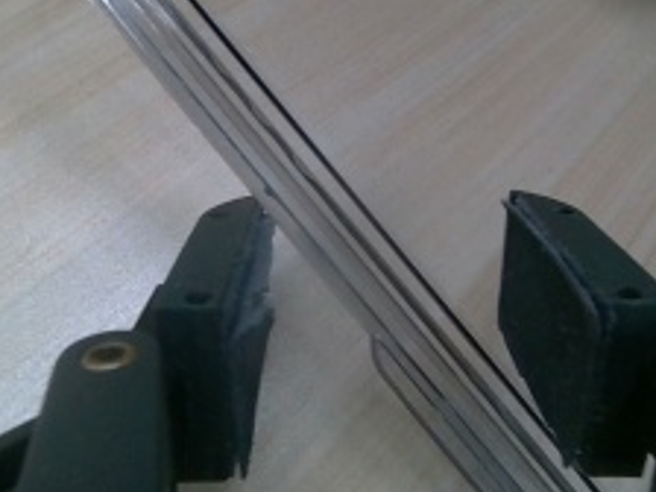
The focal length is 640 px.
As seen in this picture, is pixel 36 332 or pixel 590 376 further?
pixel 36 332

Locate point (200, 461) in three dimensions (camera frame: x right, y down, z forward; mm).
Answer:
(-15, 25, 76)

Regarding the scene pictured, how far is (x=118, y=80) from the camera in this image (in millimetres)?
133

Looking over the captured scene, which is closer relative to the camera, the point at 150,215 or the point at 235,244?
the point at 235,244

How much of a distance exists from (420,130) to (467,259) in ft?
0.11

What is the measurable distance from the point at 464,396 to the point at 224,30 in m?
0.10

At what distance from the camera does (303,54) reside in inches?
5.78

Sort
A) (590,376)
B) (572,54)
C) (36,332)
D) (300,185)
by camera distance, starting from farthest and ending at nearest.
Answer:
(572,54) → (300,185) → (36,332) → (590,376)

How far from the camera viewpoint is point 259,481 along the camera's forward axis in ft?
0.37

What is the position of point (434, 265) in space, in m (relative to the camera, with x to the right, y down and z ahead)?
(0.023, 0.004, 0.135)

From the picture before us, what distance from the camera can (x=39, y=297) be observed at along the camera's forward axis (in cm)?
11.4

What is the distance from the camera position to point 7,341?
0.11 meters

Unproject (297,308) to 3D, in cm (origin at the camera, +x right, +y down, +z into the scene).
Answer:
(-0.6, 1.2, 12.5)

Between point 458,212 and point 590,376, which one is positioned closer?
point 590,376

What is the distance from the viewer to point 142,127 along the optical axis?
5.14 inches

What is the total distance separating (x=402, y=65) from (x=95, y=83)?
71mm

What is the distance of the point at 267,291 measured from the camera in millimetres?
124

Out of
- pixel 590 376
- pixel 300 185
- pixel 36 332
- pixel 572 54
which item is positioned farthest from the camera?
pixel 572 54

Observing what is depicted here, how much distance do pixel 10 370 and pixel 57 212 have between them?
3.0 cm

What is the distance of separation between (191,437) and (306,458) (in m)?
0.04

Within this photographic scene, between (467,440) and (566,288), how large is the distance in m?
0.05

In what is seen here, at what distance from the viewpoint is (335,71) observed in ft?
0.48

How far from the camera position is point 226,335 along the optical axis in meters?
0.07
